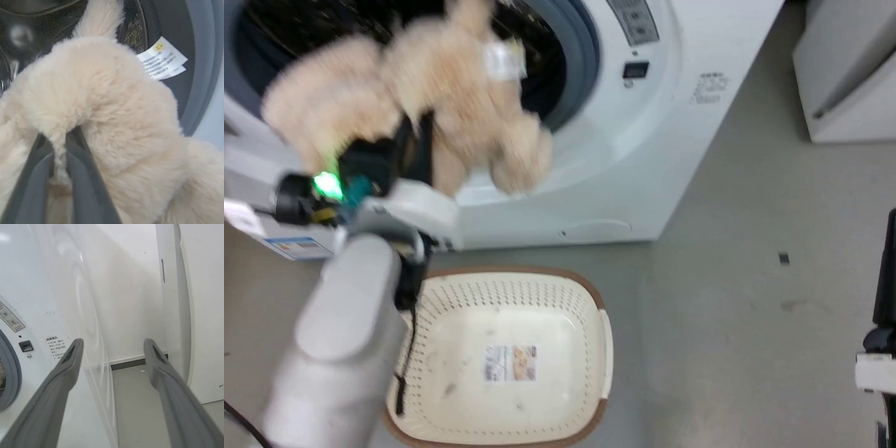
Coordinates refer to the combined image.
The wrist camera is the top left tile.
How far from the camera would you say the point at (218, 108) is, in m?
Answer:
Estimated at 0.213 m.
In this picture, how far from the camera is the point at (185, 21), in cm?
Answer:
Depth: 16.4 cm.
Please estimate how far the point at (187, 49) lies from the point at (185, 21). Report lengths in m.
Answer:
It's about 0.024 m.
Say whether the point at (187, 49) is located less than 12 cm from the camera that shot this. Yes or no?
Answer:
No
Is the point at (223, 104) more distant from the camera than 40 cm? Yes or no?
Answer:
No
